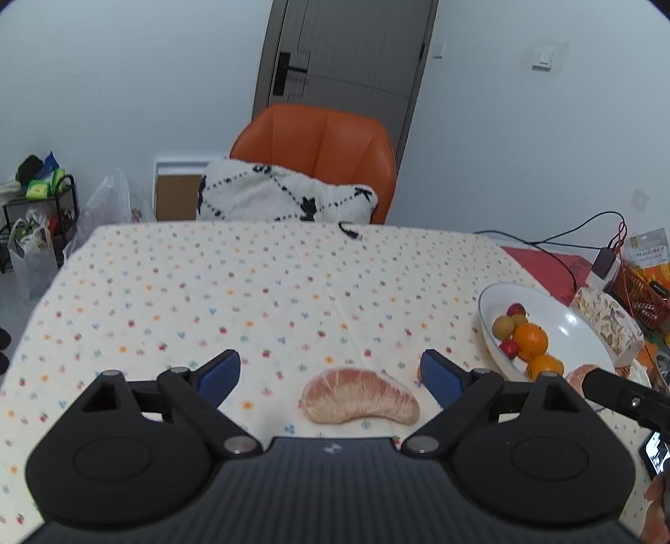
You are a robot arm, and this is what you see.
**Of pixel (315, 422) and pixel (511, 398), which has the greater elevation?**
It's pixel (511, 398).

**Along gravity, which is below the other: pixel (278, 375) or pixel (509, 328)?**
Pixel (278, 375) is lower.

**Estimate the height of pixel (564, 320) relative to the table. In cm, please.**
It's 2.8 cm up.

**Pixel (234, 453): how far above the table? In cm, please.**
Its height is 13.4 cm.

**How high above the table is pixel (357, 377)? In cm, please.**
Its height is 2.0 cm.

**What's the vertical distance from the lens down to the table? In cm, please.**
The camera is at 20.0 cm.

